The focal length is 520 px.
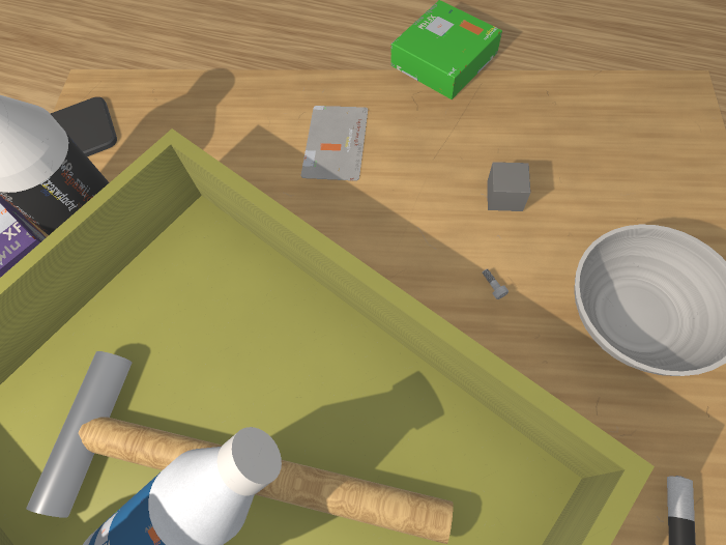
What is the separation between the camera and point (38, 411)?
39.0 centimetres

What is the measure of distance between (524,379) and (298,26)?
0.446m

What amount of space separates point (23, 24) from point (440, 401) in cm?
62.5

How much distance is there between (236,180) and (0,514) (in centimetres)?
28.9

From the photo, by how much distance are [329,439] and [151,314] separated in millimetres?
178

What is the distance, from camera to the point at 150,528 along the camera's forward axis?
0.869 ft

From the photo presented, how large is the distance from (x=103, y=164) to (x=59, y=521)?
311mm

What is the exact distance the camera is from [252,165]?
0.481 m

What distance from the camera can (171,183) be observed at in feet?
1.399

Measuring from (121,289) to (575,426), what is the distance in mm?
357

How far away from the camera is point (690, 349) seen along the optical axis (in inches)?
14.66

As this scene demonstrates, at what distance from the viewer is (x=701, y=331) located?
0.377 metres

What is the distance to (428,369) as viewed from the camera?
388mm

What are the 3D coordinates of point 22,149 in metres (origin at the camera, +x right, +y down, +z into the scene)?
(-0.228, -0.082, 0.340)

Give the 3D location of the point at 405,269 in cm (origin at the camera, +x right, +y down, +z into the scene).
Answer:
(3.5, -0.2, 42.7)

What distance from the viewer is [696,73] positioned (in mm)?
497

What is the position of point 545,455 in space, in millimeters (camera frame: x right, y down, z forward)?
(125, 125, 359)

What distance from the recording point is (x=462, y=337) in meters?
0.322
